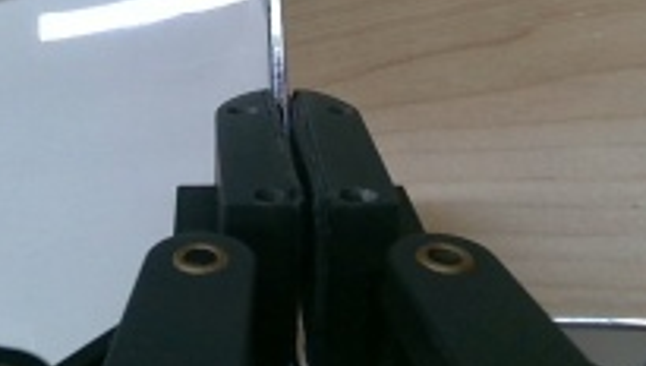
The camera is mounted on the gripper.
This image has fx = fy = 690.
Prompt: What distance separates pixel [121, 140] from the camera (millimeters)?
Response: 155 mm

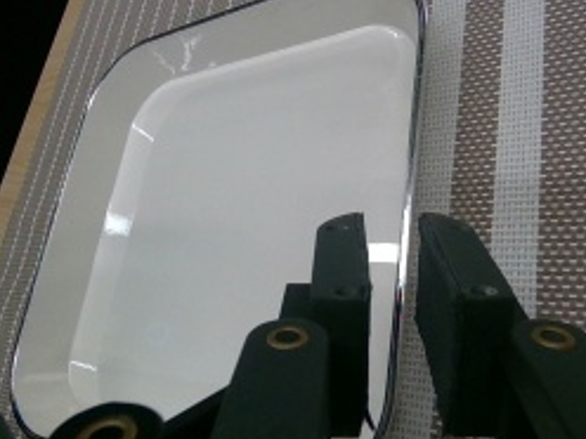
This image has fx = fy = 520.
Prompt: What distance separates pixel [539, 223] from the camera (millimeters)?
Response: 115 mm

